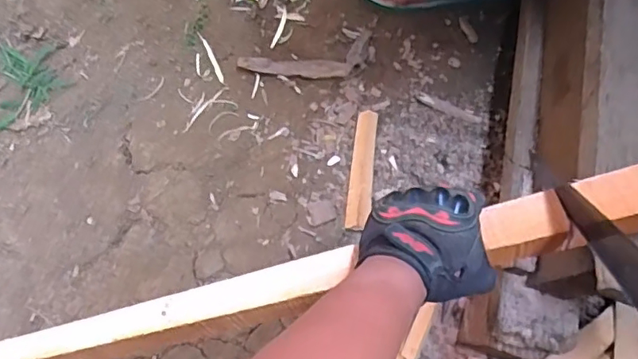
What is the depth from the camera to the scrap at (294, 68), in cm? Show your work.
Opposite edges: (237, 66), (351, 71)
Real size across the view ≈ 17.3 cm
Size in pixels = √((351 − 237)² + (71 − 66)²) = 114 px
Focal length ≈ 560 px
Depth = focal length × real size / size in pixels = 560 × 17.3 / 114 = 85.0 cm
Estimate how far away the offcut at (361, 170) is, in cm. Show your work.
Opposite edges: (368, 110), (355, 231)
Real size across the view ≈ 17.4 cm
Size in pixels = √((368 − 355)² + (231 − 110)²) = 122 px
Depth = focal length × real size / size in pixels = 560 × 17.4 / 122 = 79.9 cm
